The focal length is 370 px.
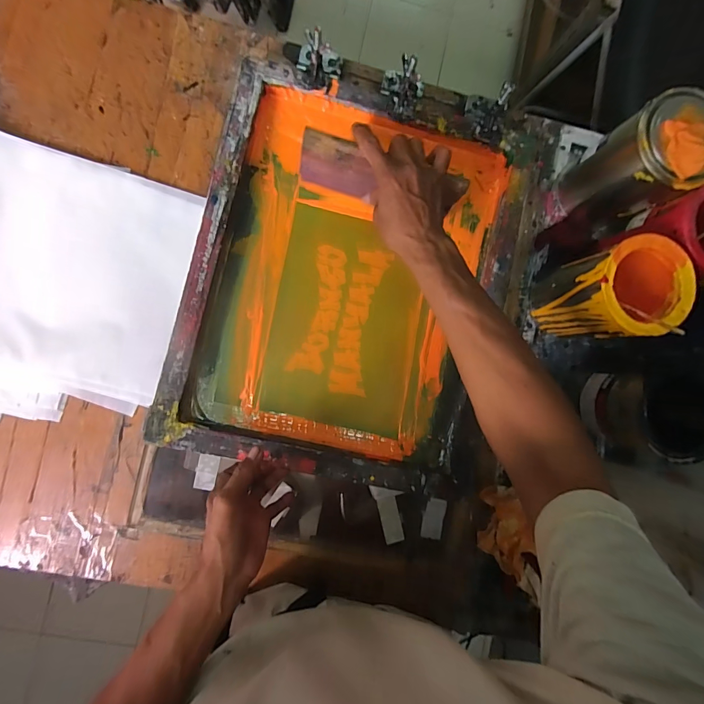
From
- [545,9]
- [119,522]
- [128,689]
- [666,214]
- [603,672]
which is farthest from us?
[545,9]

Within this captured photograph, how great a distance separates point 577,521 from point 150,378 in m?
0.48

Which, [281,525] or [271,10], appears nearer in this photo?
[281,525]

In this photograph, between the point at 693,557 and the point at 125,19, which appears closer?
the point at 693,557

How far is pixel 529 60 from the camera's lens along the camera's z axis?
1183 mm

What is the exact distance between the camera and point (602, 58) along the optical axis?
0.73m

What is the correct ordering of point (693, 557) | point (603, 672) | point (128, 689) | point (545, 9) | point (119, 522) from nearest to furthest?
point (603, 672), point (128, 689), point (693, 557), point (119, 522), point (545, 9)

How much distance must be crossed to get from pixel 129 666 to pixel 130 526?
194mm

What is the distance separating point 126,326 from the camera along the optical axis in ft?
1.59

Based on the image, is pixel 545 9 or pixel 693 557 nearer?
pixel 693 557

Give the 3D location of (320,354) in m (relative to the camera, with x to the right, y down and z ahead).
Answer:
(-0.041, 0.004, 0.496)

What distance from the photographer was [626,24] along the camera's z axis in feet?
2.19

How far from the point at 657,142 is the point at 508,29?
1.30m

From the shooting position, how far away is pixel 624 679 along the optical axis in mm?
189

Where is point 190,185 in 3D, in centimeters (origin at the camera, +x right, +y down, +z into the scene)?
(-21.6, -22.1, 49.6)

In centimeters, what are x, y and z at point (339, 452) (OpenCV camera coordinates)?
(-1.6, 12.6, 46.8)

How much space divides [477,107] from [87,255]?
22.11 inches

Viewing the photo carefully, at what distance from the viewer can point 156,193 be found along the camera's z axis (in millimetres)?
490

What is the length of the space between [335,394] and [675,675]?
1.235 ft

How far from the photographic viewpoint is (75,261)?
18.54 inches

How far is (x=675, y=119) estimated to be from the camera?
404mm

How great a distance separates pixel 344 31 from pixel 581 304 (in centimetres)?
135.9

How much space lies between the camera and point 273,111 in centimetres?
49.6
